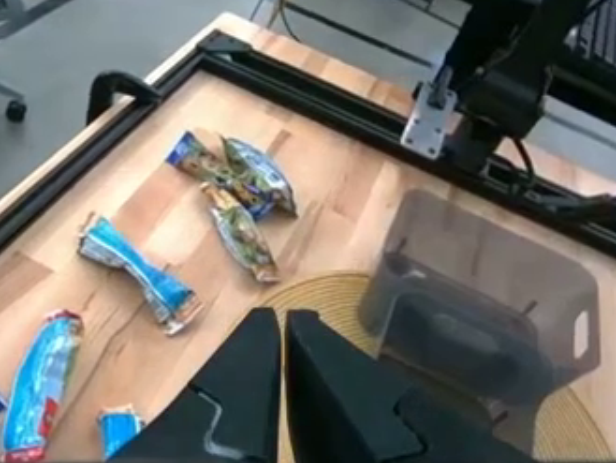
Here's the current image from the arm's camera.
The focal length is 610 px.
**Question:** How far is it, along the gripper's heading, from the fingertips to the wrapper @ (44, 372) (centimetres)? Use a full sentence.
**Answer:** The along-axis distance from the fingertips to the wrapper @ (44, 372) works out to 28.1 cm.

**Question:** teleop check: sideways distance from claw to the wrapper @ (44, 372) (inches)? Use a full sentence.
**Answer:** Lining my fingers up with the wrapper @ (44, 372) takes a sideways move of 5.7 in left.

